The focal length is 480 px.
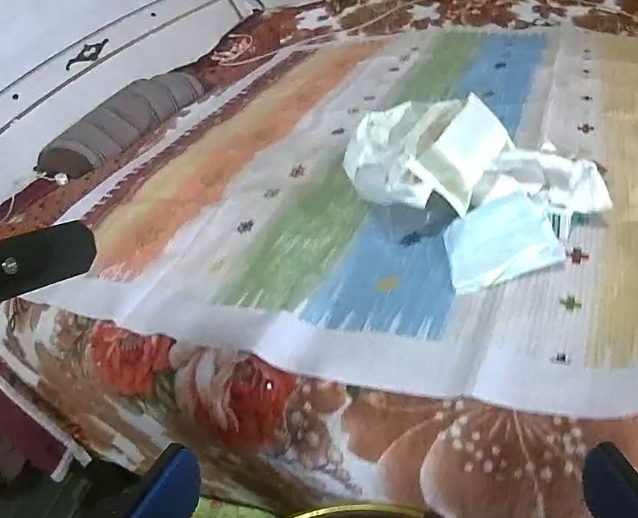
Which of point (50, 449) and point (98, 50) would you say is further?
point (98, 50)

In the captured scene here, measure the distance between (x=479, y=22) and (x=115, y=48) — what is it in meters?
0.948

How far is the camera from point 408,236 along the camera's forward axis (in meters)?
0.420

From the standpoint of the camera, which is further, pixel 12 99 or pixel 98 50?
pixel 98 50

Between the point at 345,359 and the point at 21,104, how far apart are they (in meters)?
1.103

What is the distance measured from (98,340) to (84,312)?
0.165 feet

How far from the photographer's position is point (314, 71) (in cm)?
93.2

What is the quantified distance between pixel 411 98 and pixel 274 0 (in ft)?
3.446

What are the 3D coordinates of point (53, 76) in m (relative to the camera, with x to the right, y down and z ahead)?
(-0.697, -0.484, 1.033)

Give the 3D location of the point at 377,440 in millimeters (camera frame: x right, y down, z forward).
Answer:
(36, 115, 286)

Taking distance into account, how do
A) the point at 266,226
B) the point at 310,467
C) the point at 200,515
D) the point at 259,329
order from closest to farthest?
the point at 310,467
the point at 259,329
the point at 266,226
the point at 200,515

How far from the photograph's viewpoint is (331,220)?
1.565 ft

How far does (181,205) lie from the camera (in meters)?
0.611

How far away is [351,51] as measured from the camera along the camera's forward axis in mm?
975

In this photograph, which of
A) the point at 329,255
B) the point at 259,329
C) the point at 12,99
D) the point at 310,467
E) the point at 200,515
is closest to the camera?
the point at 310,467

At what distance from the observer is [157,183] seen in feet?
2.284

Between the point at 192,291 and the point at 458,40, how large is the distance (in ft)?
2.422

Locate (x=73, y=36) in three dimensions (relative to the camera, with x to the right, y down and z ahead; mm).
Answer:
(-678, -609, 1065)

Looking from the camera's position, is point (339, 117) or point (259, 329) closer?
point (259, 329)

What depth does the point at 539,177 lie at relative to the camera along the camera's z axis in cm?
36.9

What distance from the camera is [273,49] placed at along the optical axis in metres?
1.192

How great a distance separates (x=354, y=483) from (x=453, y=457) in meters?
0.076

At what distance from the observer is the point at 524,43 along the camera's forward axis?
2.548ft
